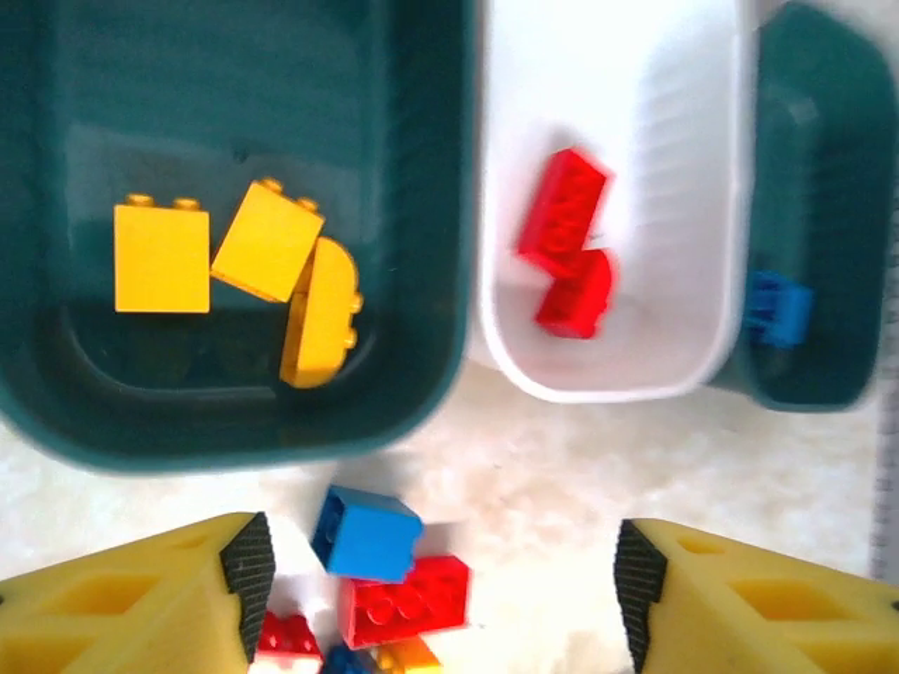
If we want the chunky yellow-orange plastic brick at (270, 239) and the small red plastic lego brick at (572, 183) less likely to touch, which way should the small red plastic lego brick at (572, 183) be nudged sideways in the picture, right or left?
Right
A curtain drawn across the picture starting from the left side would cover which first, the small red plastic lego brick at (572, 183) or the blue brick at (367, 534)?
The blue brick
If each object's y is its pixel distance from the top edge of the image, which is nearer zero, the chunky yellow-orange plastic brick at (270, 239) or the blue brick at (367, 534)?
The chunky yellow-orange plastic brick
